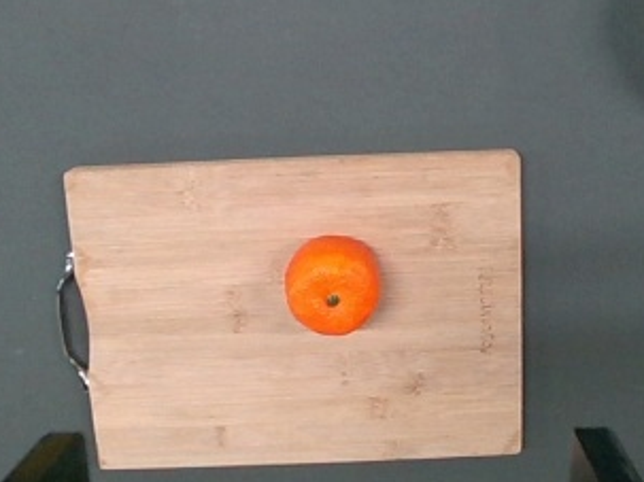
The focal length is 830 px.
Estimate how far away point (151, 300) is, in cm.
61.3
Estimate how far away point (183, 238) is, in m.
0.604
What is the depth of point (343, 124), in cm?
60.2
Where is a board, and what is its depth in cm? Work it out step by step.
Location: (188, 313)
Opposite edges: (88, 319), (522, 302)
Span in pixels = √((522 − 88)² + (319 − 302)²) = 434 px
Real span ≈ 32.4 cm
Depth = focal length × real span / span in pixels = 830 × 32.4 / 434 = 62.0 cm
